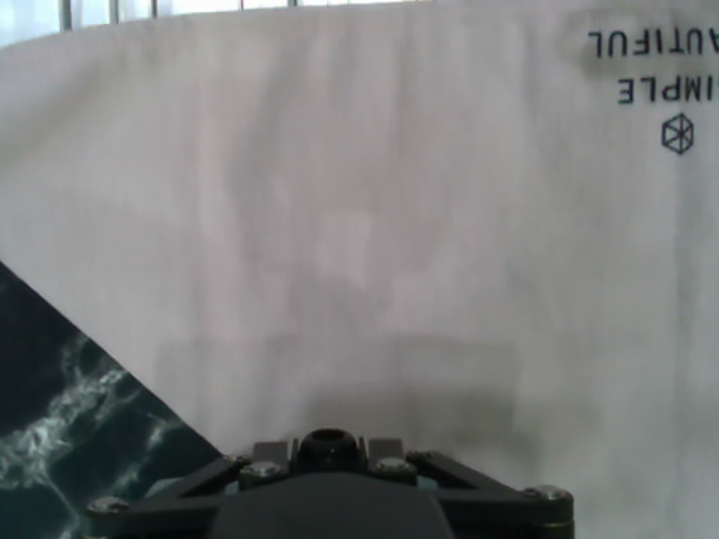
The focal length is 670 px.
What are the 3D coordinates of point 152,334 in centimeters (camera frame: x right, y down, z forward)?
(-9.6, 3.0, 31.2)

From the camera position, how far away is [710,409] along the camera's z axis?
332mm

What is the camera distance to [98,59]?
0.288 meters

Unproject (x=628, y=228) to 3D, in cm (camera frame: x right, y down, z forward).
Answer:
(12.4, -1.9, 31.8)

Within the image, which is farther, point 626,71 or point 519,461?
point 519,461

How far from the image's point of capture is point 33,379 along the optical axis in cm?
31.2

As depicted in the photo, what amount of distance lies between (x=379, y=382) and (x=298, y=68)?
149 mm

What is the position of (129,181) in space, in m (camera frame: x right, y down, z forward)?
(-0.104, -0.040, 0.303)

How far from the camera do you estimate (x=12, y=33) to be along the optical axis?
296 millimetres

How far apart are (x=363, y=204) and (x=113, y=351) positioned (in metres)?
0.134

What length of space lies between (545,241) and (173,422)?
0.194m

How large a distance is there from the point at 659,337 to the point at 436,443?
11.7cm

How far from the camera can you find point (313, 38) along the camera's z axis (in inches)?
11.76

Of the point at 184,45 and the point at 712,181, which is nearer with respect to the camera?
the point at 184,45

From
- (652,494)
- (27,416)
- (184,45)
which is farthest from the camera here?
(652,494)

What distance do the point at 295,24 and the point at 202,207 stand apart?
0.299ft

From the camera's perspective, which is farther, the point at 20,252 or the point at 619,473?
the point at 619,473

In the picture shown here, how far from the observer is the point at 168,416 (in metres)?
0.318

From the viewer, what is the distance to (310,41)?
299 mm

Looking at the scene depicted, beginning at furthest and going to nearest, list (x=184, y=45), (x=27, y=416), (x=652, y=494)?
(x=652, y=494), (x=27, y=416), (x=184, y=45)

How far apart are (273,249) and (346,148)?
2.24 inches

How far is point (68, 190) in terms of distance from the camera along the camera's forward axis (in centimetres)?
30.1

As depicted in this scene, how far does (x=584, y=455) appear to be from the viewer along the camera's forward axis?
33.1 centimetres
